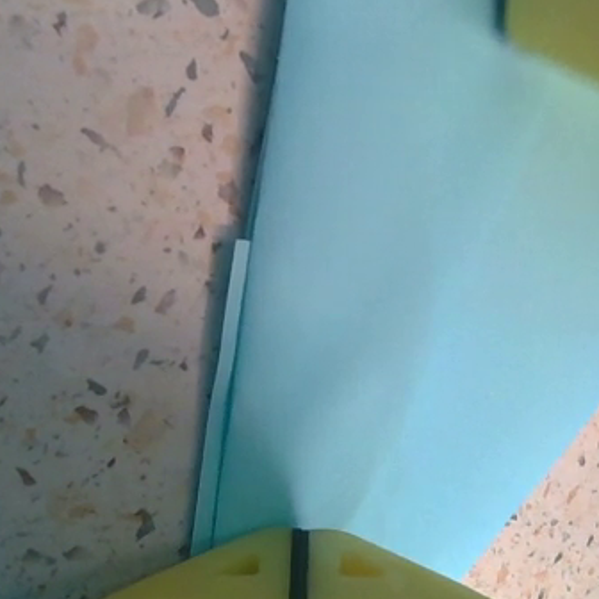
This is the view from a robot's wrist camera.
To aim the arm at the paper located at (434, 278), jog it 0.7 in right and 1.2 in up.
The axial distance from the jaws to the paper located at (434, 278) is 1.0 in.
